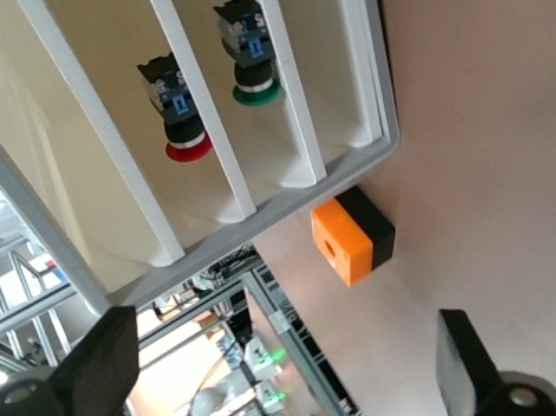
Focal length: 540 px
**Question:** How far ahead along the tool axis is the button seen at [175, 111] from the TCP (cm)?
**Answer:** roughly 22.9 cm

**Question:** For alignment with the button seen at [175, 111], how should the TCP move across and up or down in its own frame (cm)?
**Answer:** left 9.5 cm and up 6.1 cm

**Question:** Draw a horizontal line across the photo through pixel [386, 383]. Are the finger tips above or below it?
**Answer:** above

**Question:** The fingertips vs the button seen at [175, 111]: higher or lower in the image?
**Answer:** lower

